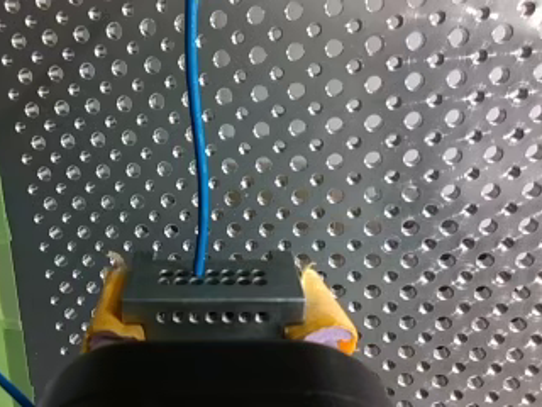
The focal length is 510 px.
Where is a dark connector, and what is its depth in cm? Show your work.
Position in the image: (214, 284)
Edge pixels: (122, 296), (304, 296)
Span in pixels = 304 − 122 = 182 px
Actual span ≈ 4.1 cm
Distance = focal length × actual span ÷ span in pixels = 510 × 4.1 ÷ 182 = 11.5 cm
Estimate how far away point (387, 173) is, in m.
0.29
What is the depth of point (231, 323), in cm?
11.6
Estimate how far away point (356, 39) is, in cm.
26.5
